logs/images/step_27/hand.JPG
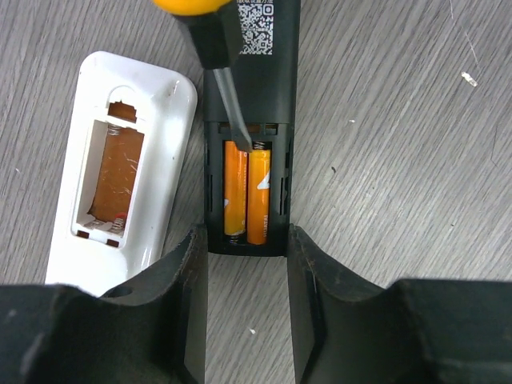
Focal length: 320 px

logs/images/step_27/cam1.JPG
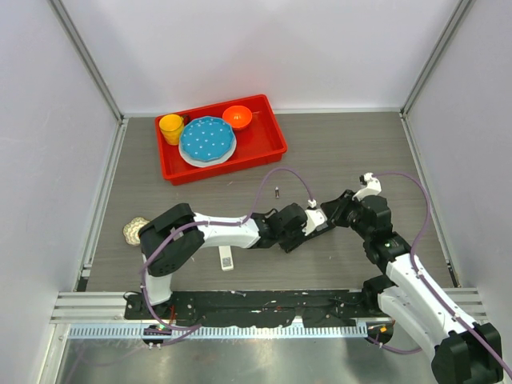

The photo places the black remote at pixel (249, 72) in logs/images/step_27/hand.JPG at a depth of 12.8cm.
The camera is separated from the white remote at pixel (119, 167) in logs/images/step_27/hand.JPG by 14.0cm.
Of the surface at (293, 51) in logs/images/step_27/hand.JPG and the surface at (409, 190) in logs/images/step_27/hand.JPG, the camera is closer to the surface at (293, 51) in logs/images/step_27/hand.JPG.
